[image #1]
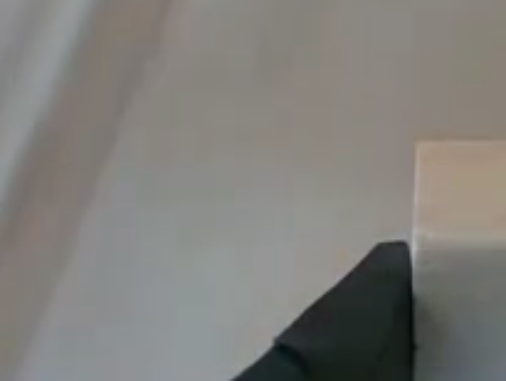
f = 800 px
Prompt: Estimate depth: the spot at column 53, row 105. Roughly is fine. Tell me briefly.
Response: 15 centimetres.

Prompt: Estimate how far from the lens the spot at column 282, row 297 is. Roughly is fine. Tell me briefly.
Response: Depth: 16 centimetres.

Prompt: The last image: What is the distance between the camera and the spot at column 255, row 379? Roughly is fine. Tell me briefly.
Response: The spot at column 255, row 379 sits about 7 centimetres away.

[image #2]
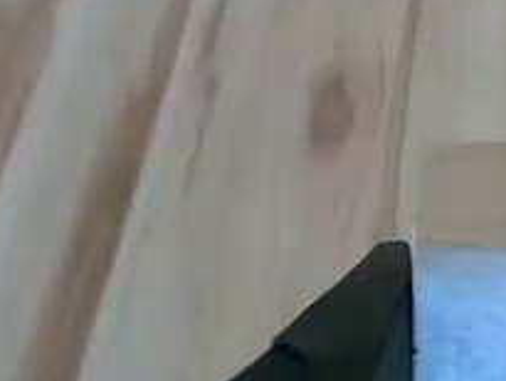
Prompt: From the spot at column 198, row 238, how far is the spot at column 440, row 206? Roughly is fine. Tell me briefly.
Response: Just about 21 centimetres.

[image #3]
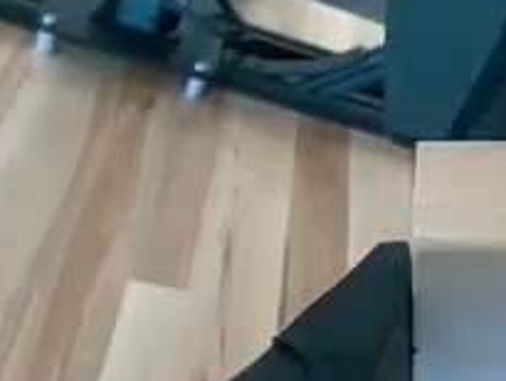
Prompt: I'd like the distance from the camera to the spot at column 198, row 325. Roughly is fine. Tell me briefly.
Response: I'd say 47 centimetres.

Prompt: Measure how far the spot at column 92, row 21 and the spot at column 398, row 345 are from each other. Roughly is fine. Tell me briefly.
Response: It's about 55 centimetres.

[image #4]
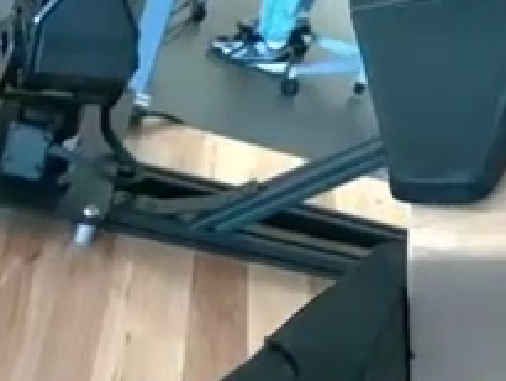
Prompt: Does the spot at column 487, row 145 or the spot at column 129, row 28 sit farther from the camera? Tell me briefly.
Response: The more distant is the spot at column 129, row 28.

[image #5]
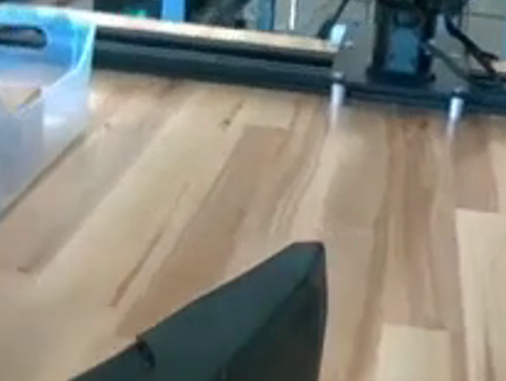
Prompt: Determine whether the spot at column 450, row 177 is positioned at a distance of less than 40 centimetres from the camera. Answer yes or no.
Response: no

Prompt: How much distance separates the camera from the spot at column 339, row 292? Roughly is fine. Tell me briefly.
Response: The spot at column 339, row 292 sits about 43 centimetres away.

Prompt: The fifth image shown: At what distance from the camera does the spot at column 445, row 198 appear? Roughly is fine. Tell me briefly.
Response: Depth: 54 centimetres.

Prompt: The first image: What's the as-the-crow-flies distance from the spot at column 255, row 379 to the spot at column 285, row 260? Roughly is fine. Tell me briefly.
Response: Straight line: 9 centimetres.

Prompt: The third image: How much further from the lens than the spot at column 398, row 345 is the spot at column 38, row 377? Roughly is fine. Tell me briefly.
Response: I'd say 34 centimetres.

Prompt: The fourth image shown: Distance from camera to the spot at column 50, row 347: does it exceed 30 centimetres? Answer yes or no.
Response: yes

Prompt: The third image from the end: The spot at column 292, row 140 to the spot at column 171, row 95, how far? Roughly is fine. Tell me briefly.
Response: approx 9 centimetres

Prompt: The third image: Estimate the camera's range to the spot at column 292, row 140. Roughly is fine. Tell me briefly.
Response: The spot at column 292, row 140 sits about 61 centimetres away.

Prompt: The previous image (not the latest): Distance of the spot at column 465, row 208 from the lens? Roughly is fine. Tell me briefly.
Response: I'd estimate 10 centimetres.

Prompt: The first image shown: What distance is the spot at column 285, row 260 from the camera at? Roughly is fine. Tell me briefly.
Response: Estimated at 16 centimetres.

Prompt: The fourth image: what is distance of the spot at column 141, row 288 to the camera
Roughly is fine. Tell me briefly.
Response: That's 60 centimetres.

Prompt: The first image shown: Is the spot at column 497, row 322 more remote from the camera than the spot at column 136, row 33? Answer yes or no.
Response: no

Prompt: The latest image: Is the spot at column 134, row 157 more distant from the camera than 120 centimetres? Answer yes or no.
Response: no

